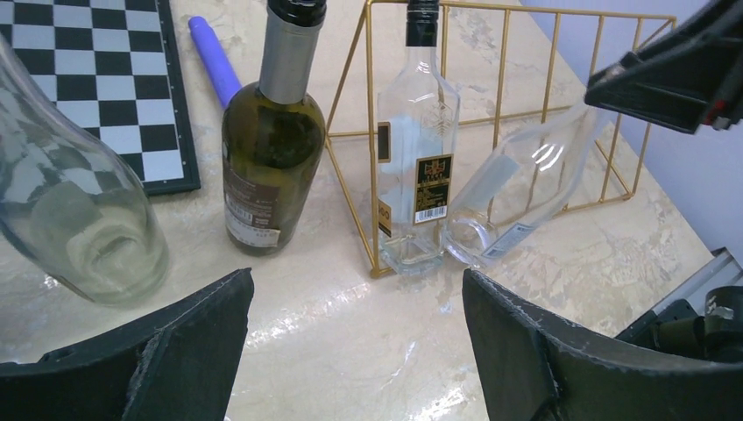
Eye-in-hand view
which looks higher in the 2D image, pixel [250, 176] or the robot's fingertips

In the 2D image, pixel [250, 176] appears higher than the robot's fingertips.

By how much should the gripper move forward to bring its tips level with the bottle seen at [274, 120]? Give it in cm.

The bottle seen at [274, 120]: 12.3 centimetres.

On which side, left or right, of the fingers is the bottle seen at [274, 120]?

I'd say left.

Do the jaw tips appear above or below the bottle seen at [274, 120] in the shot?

The jaw tips appear below the bottle seen at [274, 120] in the shot.

